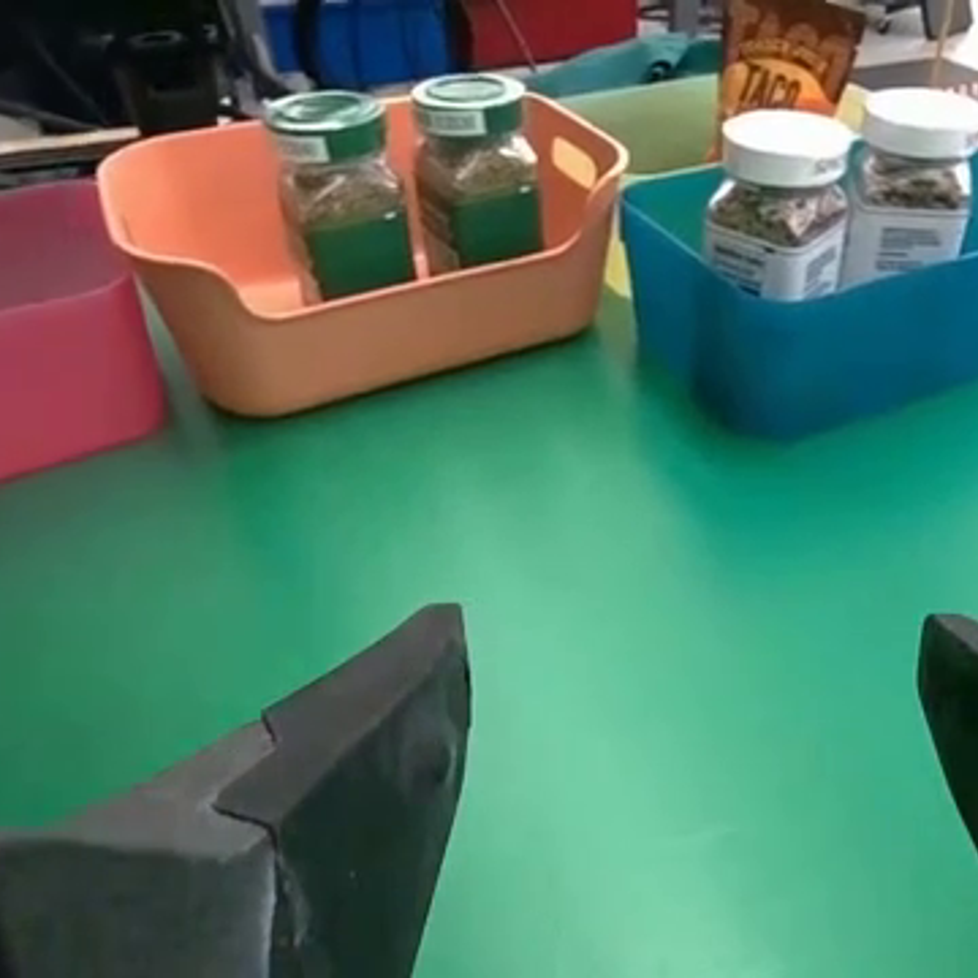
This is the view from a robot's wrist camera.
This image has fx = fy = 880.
- Gripper needs to face the green-lidded jar located at (x=479, y=194). What's the shift across and up/down, in inches? Answer in a sentence.
- To line the gripper up with the green-lidded jar located at (x=479, y=194), it should move 2.6 inches to the left and 1.8 inches up.
- Say whether the orange tray located at (x=286, y=354) is less than 6 inches from the pincer tips. True or false?
- False.
- Determine whether the gripper is lined up with the blue tray located at (x=791, y=368) to a tolerance of 1.6 inches. True or false?
- False.
